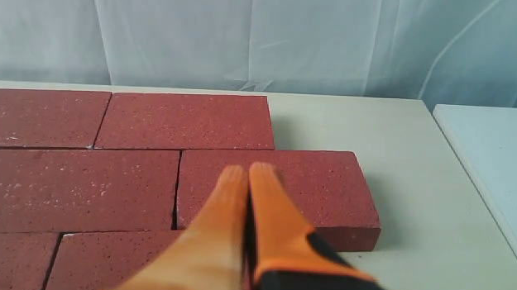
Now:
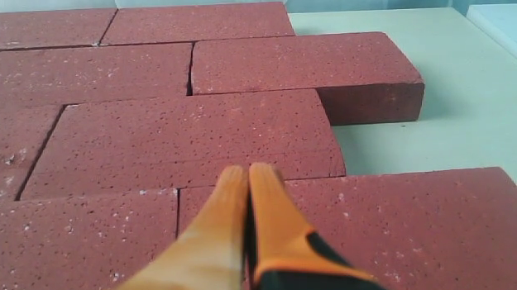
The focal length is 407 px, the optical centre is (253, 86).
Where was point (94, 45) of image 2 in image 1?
[89, 147]
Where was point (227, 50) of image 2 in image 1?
[212, 166]
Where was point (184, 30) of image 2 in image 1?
[174, 132]
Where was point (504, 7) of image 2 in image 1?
[467, 110]
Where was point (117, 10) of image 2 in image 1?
[110, 95]
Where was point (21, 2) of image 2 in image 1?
[16, 61]
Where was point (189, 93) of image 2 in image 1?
[174, 226]
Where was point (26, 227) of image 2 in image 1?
out of view
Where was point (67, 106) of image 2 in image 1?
[63, 235]
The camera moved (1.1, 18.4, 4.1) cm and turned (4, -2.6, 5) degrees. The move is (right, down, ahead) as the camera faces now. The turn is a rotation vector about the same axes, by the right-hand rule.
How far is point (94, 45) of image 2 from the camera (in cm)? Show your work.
In image 1: (89, 147)
Lens distortion: small
With the camera's turn undone = (89, 147) rotated by (-4, 2.6, -5) degrees = (115, 188)
Shift in y = 188 - 45 = 143 px
Pixels from centre = 188 - 86 = 102 px
Depth = (focal length * move down - pixels from centre * move ahead) / shift = (407 * 18.4 - 102 * 4.1) / 143 = (7488.8 - 418.2) / 143 = 7070.6 / 143 = 49.4 cm
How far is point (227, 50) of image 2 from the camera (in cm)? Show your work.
In image 1: (212, 166)
Lens distortion: small
With the camera's turn undone = (212, 166) rotated by (-4, 2.6, -5) degrees = (239, 198)
Shift in y = 198 - 50 = 148 px
Pixels from centre = 198 - 86 = 112 px
Depth = (focal length * move down - pixels from centre * move ahead) / shift = (407 * 18.4 - 112 * 4.1) / 148 = (7488.8 - 459.2) / 148 = 7029.6 / 148 = 47.5 cm
